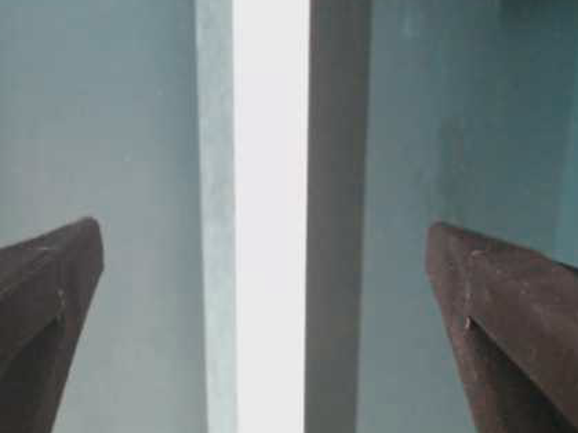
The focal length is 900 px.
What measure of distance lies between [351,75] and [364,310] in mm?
64

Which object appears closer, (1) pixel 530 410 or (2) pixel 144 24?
(1) pixel 530 410

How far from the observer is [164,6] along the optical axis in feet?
0.708

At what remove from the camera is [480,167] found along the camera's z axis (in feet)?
0.747

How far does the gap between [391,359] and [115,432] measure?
0.272ft

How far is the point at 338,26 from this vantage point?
216mm

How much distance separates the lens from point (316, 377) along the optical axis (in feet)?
0.822

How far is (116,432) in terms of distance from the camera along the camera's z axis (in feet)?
0.854

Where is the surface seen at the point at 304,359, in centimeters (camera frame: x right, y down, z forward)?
(0.4, 3.9, 24.8)

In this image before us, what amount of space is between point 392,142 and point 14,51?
9.7 centimetres

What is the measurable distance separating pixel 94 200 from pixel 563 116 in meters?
0.121

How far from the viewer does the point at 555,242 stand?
234 millimetres

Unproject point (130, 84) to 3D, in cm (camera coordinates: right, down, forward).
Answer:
(-4.0, -3.3, 22.3)

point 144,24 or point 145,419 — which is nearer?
point 144,24

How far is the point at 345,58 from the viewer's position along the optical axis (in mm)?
219

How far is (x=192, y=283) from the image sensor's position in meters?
0.243
